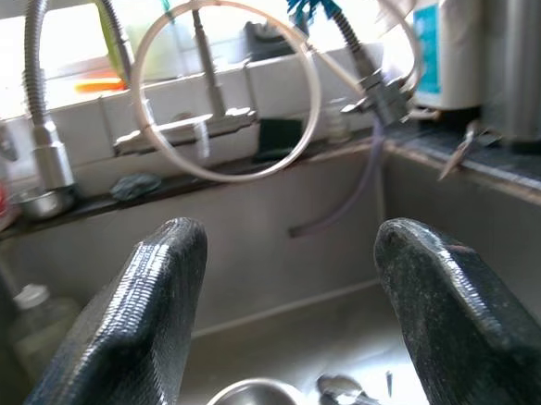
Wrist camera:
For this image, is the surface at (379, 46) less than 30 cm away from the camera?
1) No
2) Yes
1)
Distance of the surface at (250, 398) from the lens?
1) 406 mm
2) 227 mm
1)
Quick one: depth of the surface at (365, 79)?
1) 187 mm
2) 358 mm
2)
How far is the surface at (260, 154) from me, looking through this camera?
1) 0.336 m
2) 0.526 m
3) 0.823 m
2)
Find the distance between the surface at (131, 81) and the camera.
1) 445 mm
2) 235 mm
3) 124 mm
1)
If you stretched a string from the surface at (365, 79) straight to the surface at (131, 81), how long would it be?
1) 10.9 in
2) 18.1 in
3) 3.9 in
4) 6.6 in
1)
